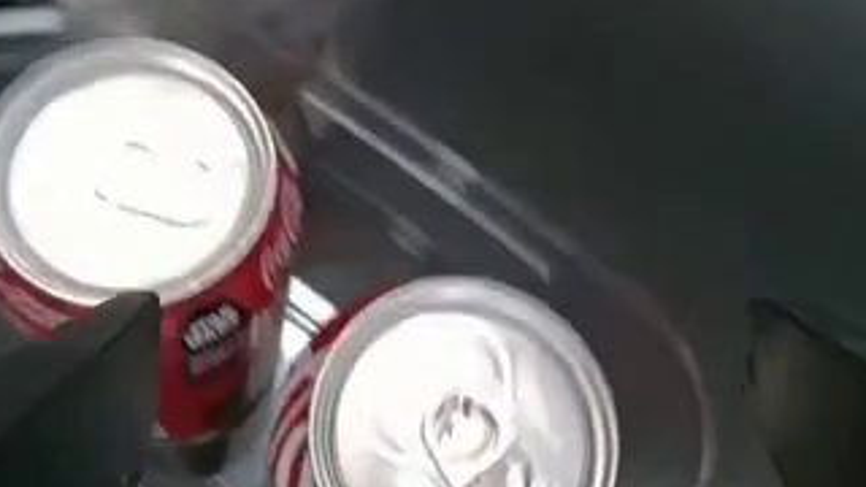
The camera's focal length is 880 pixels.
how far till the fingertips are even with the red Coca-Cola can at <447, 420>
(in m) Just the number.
0.036
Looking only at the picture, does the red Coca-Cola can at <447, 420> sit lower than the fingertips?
yes
